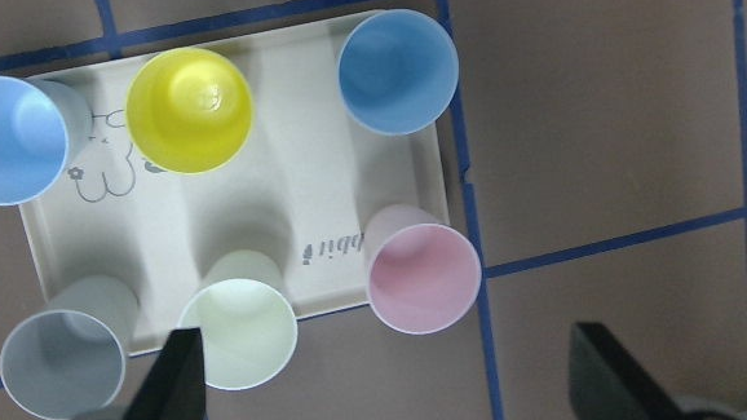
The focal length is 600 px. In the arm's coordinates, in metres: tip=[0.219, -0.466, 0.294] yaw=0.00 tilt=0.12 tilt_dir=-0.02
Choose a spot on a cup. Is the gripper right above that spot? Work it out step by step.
Cup: pixel (7, 133)
Spot straight below the gripper: (309, 154)
Offset right in the image ≈ -0.201 m
Offset up in the image ≈ 0.028 m
Image right, in the arm's axes = (cos(yaw), sin(yaw)) = (cos(0.00), sin(0.00)) = (1.000, 0.000)
Image up, in the arm's axes = (-sin(yaw), cos(yaw)) = (0.000, 1.000)
Move = offset right · image right + offset up · image up = -0.201 · (1.000, 0.000) + 0.028 · (0.000, 1.000) = (-0.201, 0.028) m
New position = tip + move = (0.219, -0.466) + (-0.201, 0.028) = (0.018, -0.438) m
Length of the move = √((-0.201)² + 0.028²) = 0.203 m
Lined up (within 0.02 m)? 0.203 ≥ 0.02, so no
